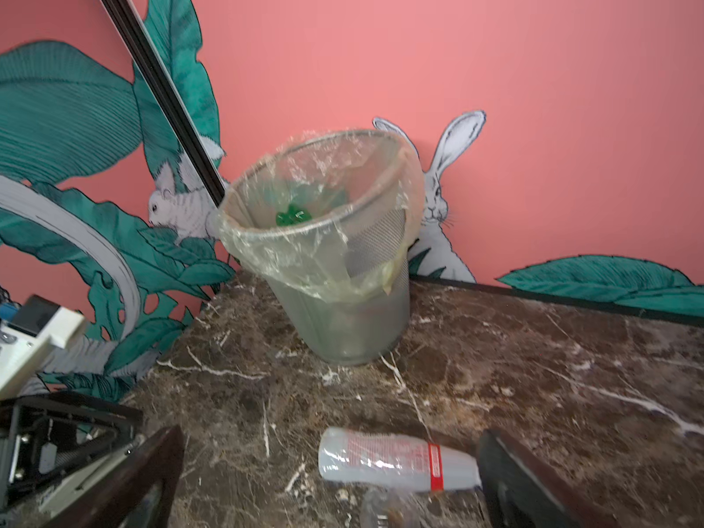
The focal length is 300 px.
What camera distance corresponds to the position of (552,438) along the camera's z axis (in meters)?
0.376

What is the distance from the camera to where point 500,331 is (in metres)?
0.495

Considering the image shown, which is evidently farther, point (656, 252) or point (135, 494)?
point (656, 252)

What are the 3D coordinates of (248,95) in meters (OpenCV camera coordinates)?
(-0.203, -0.304, 0.567)

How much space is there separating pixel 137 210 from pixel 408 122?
573 mm

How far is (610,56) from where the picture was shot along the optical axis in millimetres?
354

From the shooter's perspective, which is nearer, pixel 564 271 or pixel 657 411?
pixel 657 411

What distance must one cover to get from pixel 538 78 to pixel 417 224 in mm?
223

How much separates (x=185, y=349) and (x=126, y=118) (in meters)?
0.465

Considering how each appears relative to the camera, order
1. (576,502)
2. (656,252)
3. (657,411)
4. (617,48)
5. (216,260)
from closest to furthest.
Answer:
(576,502) < (617,48) < (657,411) < (656,252) < (216,260)

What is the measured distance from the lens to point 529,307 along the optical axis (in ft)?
1.688

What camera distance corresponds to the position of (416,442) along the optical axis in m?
0.356

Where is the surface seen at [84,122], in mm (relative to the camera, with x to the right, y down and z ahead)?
(-493, -244, 510)

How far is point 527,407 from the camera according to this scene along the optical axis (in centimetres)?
40.6

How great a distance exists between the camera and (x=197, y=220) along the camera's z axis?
73.1 centimetres

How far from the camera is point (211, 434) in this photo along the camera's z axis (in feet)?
1.523

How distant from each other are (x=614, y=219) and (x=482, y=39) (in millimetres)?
293

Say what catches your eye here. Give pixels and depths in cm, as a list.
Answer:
- red-capped bottle (393,459): 34.2 cm
